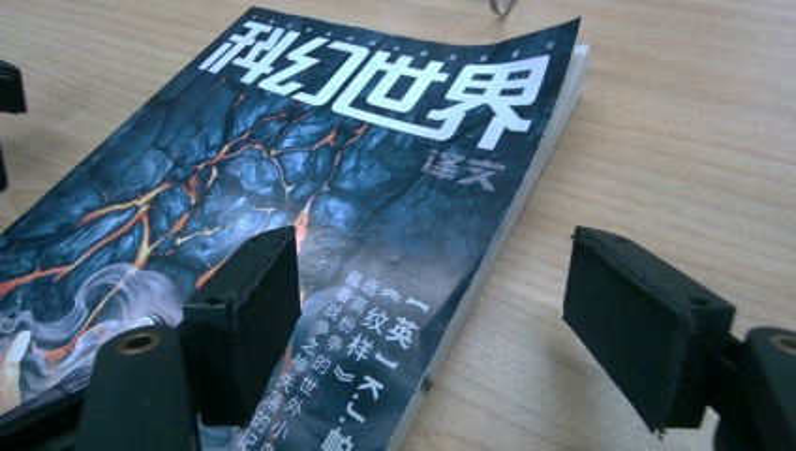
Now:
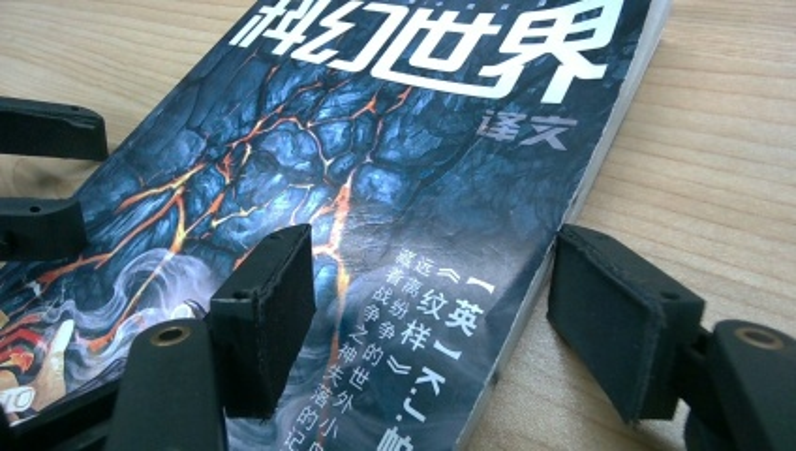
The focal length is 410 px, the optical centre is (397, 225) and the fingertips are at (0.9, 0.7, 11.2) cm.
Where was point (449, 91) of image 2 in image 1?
[400, 130]
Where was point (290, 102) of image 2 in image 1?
[255, 130]
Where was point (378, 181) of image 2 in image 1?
[334, 208]
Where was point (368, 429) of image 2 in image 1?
[315, 430]
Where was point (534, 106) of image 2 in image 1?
[471, 150]
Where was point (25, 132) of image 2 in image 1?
out of view
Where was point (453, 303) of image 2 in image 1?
[393, 320]
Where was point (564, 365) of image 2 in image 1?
[485, 373]
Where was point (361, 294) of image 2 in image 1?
[313, 310]
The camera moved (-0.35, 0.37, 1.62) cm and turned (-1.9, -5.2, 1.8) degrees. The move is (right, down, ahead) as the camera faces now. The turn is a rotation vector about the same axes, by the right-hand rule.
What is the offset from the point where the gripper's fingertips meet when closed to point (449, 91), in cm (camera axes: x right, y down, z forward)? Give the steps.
In image 1: (400, 130)
Lens distortion: small
Without the rotation = (400, 130) rotated by (1.9, 5.2, -1.8) degrees = (434, 114)
Shift in y = 114 - 91 = 23 px
Pixels from centre = 114 - 225 = -111 px
Depth = (focal length * move down - pixels from centre * move ahead) / shift = (410 * 0.37 - (-111) * 1.62) / 23 = (151.7 - (-179.82)) / 23 = 331.52 / 23 = 14.4 cm
Right of the camera = (x - centre x) * depth / focal length = (449 - 397) * 14.4 / 410 = 1.8 cm
Down from the camera = (y - centre y) * depth / focal length = (91 - 225) * 14.4 / 410 = -4.7 cm
From the fingertips = (right, down, depth) - fingertips = (1.8, -4.7, 14.4) - (0.9, 0.7, 11.2) = (0.9, -5.4, 3.2) cm
Between the fingers? no
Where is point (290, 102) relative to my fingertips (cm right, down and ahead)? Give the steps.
In image 1: (255, 130)
Lens distortion: small
Without the rotation = (255, 130) rotated by (1.9, 5.2, -1.8) degrees = (292, 122)
Shift in y = 122 - 102 = 20 px
Pixels from centre = 122 - 225 = -103 px
Depth = (focal length * move down - pixels from centre * move ahead) / shift = (410 * 0.37 - (-103) * 1.62) / 20 = (151.7 - (-166.86)) / 20 = 318.56 / 20 = 15.9 cm
Right of the camera = (x - centre x) * depth / focal length = (290 - 397) * 15.9 / 410 = -4.1 cm
Down from the camera = (y - centre y) * depth / focal length = (102 - 225) * 15.9 / 410 = -4.8 cm
From the fingertips = (right, down, depth) - fingertips = (-4.1, -4.8, 15.9) - (0.9, 0.7, 11.2) = (-5.0, -5.5, 4.7) cm
Between the fingers? no
